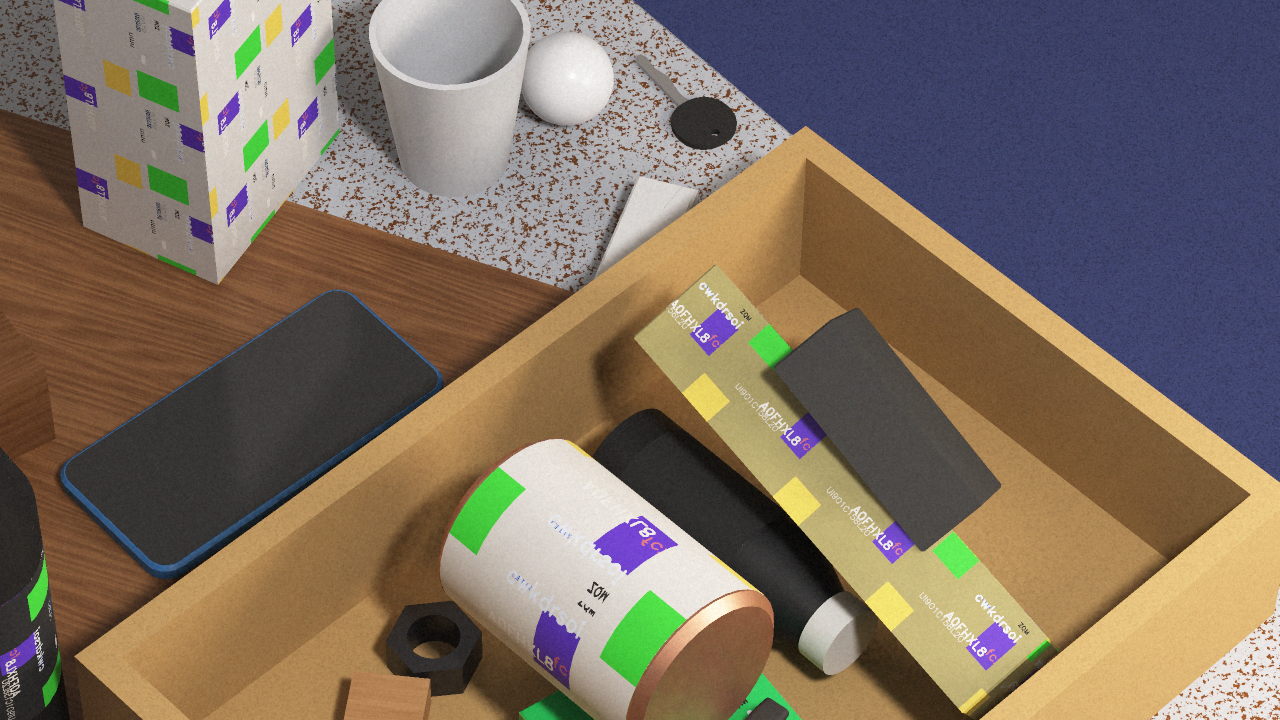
spatial distance the bottle @ <742, 535> to the key @ <694, 113> (meters): 0.26
real distance the box @ <888, 427> to the phone @ <249, 433> (meters): 0.28
point <202, 405> distance from point <624, 177> (meters): 0.21
depth reading for the key @ <694, 113> (meters): 1.93
